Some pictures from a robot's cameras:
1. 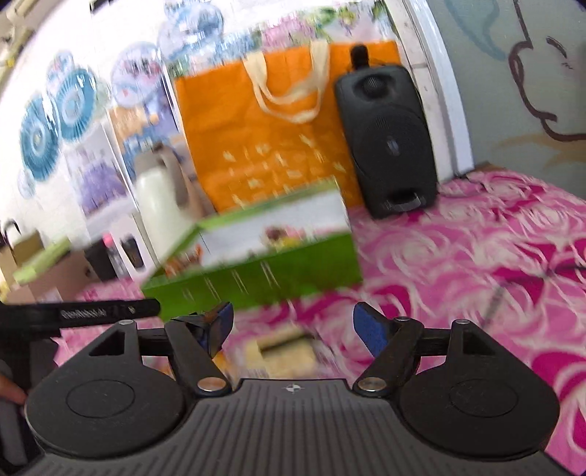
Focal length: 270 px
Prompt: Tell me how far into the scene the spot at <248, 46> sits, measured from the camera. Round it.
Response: Estimated at 43 cm.

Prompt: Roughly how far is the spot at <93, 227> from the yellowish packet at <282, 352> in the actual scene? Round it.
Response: Estimated: 71 cm.

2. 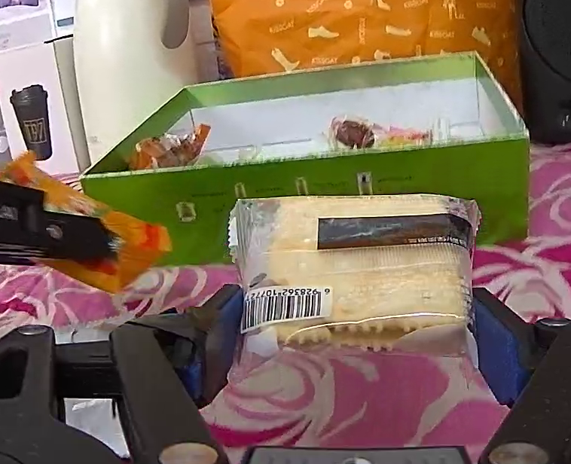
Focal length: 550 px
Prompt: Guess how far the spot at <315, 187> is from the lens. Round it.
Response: Around 32 cm.

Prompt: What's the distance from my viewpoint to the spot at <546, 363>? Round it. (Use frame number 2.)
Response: The spot at <546, 363> sits about 8 cm away.

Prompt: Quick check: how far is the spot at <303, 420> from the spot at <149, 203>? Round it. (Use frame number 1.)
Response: Close to 53 cm.

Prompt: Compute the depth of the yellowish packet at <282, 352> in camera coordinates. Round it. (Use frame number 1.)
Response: 21 cm, roughly.

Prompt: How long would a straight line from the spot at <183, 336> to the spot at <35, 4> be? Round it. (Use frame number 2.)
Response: Roughly 66 cm.

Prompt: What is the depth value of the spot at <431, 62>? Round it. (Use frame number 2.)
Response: Roughly 47 cm.

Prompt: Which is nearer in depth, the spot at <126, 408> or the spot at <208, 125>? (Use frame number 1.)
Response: That's the spot at <126, 408>.

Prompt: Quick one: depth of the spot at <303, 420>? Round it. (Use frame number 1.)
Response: Somewhere near 5 cm.

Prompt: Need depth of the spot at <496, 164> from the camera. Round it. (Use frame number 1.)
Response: The camera is 46 cm from the spot at <496, 164>.

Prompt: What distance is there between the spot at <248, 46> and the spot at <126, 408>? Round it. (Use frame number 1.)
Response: Approximately 57 cm.

